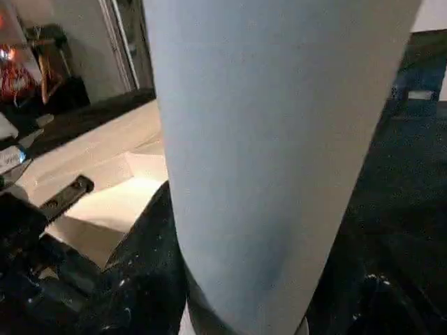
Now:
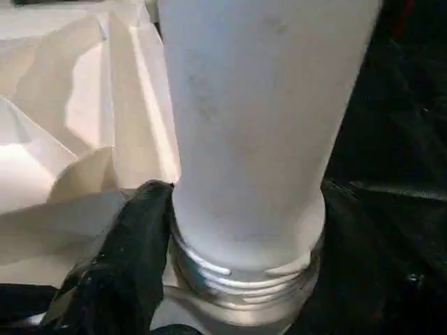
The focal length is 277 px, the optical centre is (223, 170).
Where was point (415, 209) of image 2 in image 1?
out of view
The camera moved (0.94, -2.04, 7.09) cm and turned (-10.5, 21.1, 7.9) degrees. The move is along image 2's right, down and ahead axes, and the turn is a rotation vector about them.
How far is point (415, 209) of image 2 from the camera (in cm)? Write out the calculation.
Same point in image 1: out of view, so can't triangulate
Depth by eye ≈ 21.1 cm
